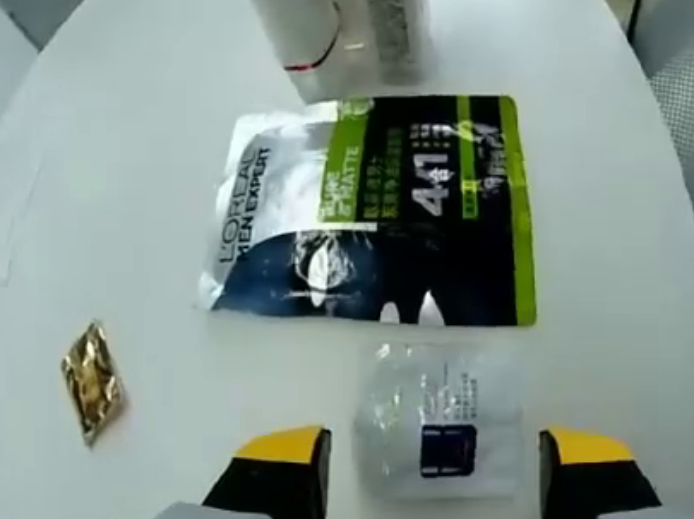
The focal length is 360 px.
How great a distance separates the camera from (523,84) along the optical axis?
171 millimetres

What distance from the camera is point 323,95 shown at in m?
0.189

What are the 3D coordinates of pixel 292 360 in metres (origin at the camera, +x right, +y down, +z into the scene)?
(-0.025, 0.044, 0.156)

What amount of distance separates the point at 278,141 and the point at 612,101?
19.4 cm

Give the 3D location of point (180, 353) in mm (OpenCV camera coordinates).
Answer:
(-89, 47, 172)

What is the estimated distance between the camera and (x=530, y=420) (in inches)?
4.81

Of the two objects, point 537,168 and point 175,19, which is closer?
point 537,168

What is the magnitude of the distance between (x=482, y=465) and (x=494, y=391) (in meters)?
0.032

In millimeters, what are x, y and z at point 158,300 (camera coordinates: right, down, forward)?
(-108, 22, 186)

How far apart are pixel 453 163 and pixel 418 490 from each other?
147 millimetres

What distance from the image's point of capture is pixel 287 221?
17.2 centimetres

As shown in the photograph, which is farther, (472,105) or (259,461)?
(472,105)

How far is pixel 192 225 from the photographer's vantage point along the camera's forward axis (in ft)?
0.636

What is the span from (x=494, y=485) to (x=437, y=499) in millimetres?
24

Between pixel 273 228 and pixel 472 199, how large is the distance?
9.4 centimetres

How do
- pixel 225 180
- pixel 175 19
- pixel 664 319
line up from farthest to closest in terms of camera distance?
pixel 175 19, pixel 225 180, pixel 664 319

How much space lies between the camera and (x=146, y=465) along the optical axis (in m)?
0.159

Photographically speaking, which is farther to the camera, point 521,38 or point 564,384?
point 521,38

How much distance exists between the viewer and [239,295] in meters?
0.168

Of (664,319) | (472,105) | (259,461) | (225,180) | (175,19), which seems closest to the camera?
(259,461)

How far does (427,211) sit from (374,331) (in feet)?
0.188

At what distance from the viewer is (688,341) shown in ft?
0.357

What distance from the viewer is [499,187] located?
154mm
